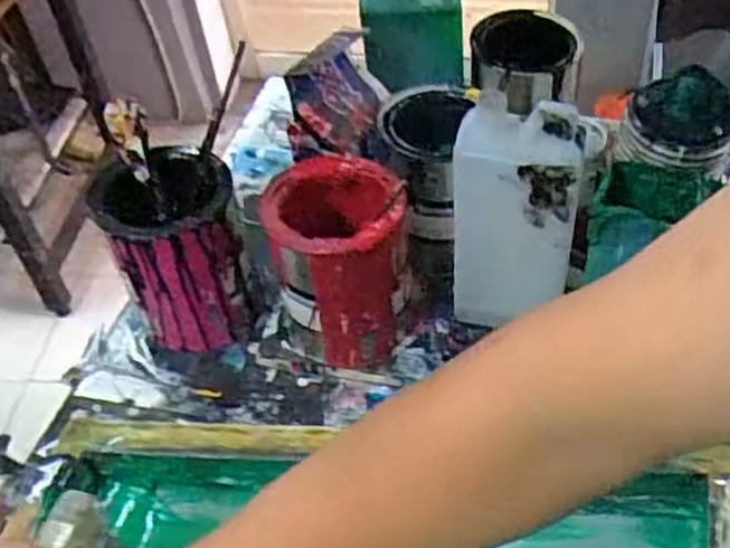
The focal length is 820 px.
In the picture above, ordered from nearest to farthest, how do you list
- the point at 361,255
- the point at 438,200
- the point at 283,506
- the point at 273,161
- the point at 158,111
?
1. the point at 283,506
2. the point at 361,255
3. the point at 438,200
4. the point at 273,161
5. the point at 158,111

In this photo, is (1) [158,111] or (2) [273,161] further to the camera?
(1) [158,111]

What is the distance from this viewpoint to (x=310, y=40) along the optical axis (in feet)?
7.929

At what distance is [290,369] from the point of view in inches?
28.99

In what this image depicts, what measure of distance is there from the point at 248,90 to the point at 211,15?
11.29 inches

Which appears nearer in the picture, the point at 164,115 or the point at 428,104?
the point at 428,104

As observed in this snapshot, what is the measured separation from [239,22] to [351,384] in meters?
1.843

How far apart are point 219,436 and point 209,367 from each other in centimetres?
14.2

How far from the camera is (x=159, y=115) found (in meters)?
2.373

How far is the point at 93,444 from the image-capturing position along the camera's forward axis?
2.095ft

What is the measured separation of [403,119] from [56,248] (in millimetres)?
1357

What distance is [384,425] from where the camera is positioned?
1.257 ft

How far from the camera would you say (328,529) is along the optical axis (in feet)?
1.226

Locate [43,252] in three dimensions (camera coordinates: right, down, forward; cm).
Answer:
(-65.1, -4.0, 186.5)

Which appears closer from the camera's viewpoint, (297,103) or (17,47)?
(297,103)

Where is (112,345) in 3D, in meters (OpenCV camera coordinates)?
(-0.217, 0.065, 0.776)

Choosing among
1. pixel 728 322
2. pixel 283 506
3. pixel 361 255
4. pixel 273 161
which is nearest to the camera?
pixel 728 322

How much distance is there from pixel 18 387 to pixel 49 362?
0.076 meters

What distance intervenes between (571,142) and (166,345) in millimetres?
399

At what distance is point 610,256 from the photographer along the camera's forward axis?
58.6 cm

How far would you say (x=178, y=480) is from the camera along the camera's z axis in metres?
0.631

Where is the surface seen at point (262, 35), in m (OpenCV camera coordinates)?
(-0.268, -0.660, 2.408)

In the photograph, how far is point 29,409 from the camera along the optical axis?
5.715 ft
